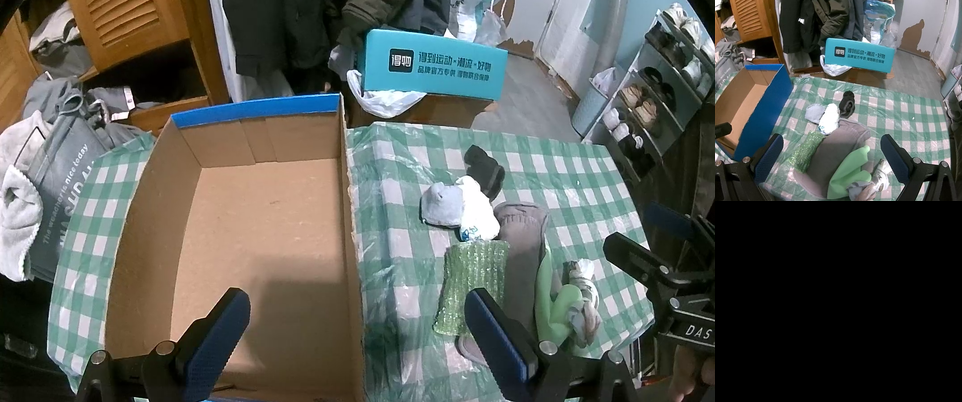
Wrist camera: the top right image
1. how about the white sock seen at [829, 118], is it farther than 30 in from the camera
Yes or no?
No
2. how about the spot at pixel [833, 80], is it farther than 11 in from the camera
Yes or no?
Yes
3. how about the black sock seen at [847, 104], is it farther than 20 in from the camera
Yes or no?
No
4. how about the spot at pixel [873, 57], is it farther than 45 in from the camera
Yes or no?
No
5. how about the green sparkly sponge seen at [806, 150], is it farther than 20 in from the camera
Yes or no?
No
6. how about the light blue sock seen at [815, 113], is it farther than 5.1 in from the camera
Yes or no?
Yes
